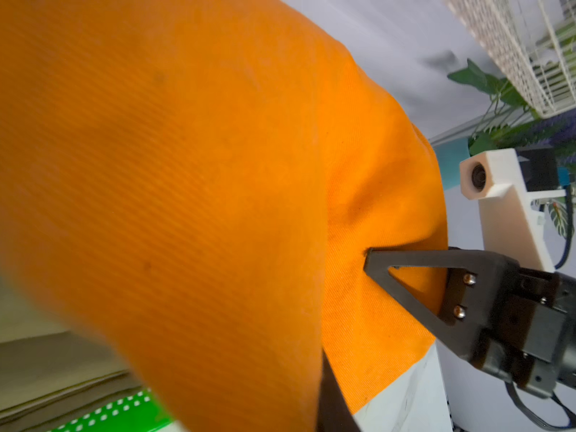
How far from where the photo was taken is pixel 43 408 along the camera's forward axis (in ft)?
0.706

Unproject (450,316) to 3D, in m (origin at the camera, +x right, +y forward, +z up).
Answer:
(0.114, 0.171, -0.066)

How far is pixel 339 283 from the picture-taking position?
16.3 centimetres

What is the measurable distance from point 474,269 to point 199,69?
0.643ft

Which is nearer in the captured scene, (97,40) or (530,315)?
(97,40)

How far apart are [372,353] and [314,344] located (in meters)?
0.134

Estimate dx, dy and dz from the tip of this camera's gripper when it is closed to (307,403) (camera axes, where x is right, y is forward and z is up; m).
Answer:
(0.006, -0.032, 0.003)

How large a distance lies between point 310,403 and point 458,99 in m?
0.623

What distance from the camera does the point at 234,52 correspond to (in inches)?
2.72

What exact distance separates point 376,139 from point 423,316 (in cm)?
12.0

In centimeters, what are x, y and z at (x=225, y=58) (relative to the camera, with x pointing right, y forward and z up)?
(-1.7, 6.7, 4.1)

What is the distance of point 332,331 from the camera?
0.161m

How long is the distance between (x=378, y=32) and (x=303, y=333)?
1.306ft

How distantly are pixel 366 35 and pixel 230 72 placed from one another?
35.9 centimetres

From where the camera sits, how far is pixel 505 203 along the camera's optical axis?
0.627 feet

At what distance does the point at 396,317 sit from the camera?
0.184 meters

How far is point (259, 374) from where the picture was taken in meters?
0.062

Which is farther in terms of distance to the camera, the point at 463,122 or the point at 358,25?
the point at 463,122

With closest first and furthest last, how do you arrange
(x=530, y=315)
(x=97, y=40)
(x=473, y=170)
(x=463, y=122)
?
(x=97, y=40) < (x=530, y=315) < (x=473, y=170) < (x=463, y=122)

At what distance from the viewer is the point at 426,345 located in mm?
195

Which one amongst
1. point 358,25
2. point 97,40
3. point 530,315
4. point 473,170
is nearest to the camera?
point 97,40

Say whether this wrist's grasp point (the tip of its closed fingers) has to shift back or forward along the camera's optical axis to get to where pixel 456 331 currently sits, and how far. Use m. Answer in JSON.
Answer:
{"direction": "forward", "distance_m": 0.069}

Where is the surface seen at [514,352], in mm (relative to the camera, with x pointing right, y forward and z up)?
(142, 153, -80)

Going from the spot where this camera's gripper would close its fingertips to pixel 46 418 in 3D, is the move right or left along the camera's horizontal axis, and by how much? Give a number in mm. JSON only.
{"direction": "left", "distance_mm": 214}

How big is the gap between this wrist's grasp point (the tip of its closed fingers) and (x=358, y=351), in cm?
10.1

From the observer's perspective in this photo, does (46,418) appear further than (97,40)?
Yes

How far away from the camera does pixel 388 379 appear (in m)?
0.187
